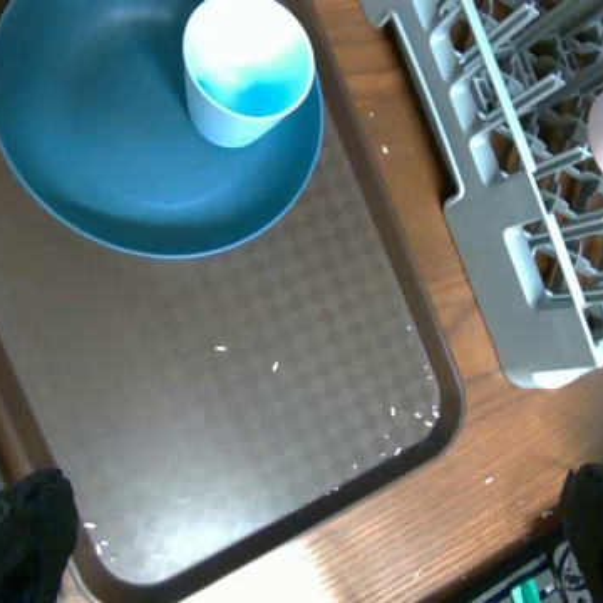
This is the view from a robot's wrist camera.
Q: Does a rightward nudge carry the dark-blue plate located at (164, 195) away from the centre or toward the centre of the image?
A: Toward the centre.
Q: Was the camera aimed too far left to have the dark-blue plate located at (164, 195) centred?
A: No.
